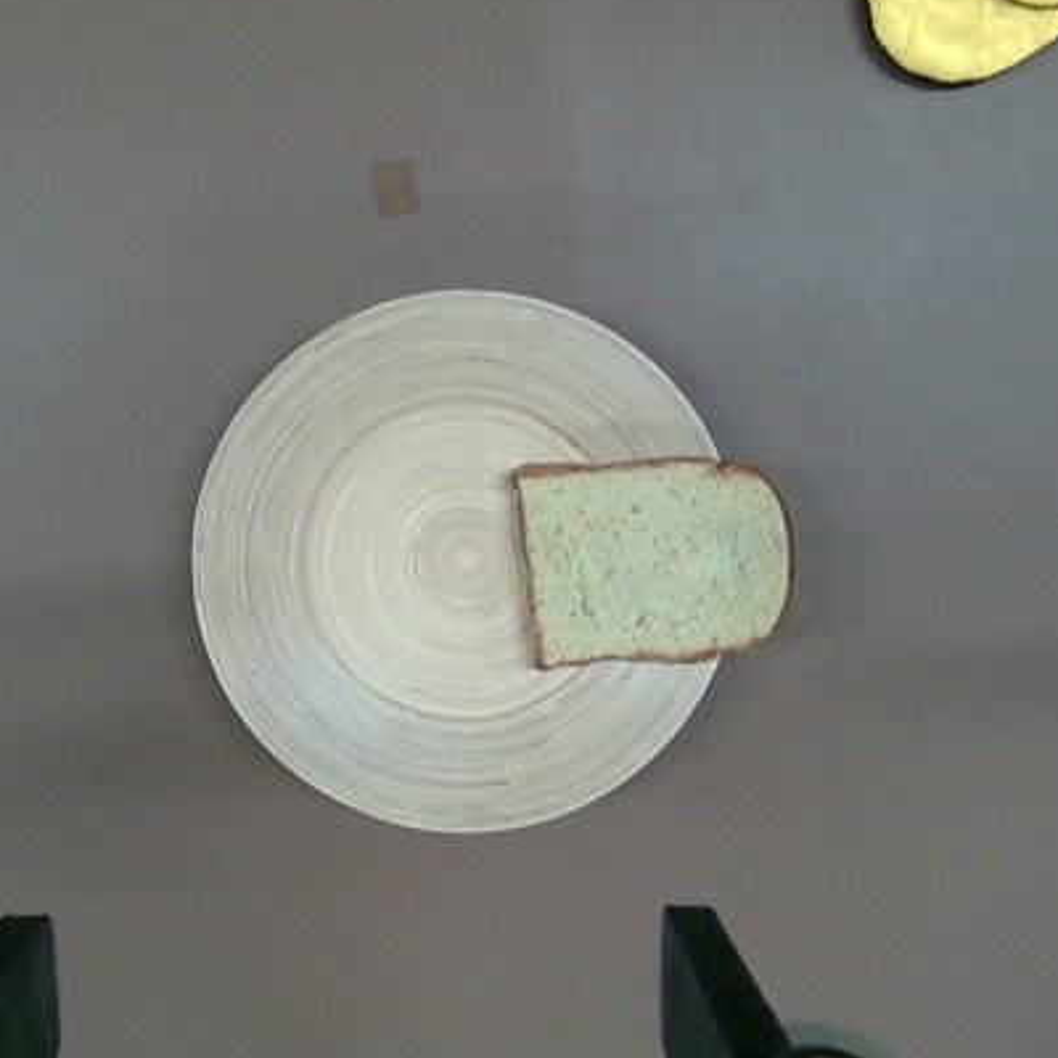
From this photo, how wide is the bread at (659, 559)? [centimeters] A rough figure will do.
14 centimeters
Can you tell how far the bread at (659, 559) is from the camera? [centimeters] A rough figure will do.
55 centimeters
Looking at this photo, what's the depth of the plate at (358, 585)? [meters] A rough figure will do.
0.59 meters
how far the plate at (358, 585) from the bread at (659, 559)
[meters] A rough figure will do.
0.17 meters
